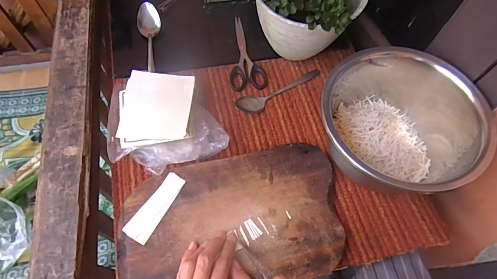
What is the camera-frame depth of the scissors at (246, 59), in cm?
58.6
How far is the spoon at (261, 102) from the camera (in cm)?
54.8
